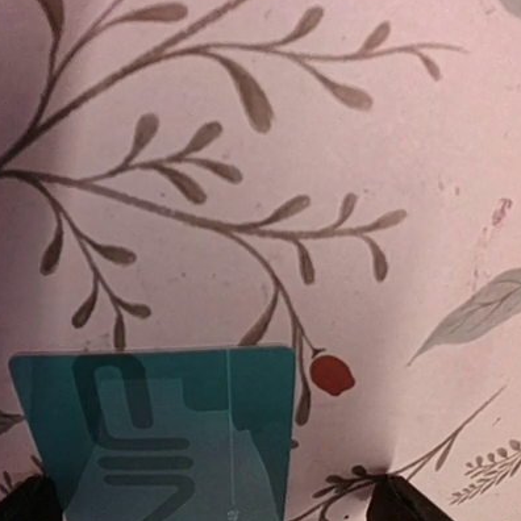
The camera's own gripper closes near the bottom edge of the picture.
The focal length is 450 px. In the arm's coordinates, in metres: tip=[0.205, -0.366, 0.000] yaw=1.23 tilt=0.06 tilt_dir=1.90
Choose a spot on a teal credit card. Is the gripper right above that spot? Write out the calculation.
Teal credit card: pixel (166, 446)
Going straight down, the gripper lands at: (214, 500)
Gap right in the image ≈ -0.010 m
Gap up in the image ≈ 0.018 m
Image right, in the arm's axes = (cos(yaw), sin(yaw)) = (cos(1.23), sin(1.23)) = (0.334, 0.942)
Image up, in the arm's axes = (-sin(yaw), cos(yaw)) = (-0.942, 0.334)
Move = gap right × image right + gap up × image up = -0.010 × (0.334, 0.942) + 0.018 × (-0.942, 0.334) = (-0.020, -0.003) m
New position = tip + move = (0.205, -0.366) + (-0.020, -0.003) = (0.185, -0.369) m
Length of the move = √((-0.020)² + (-0.003)²) = 0.02022 m
Lined up (within 0.02 m)? 0.02022 ≥ 0.02, so no
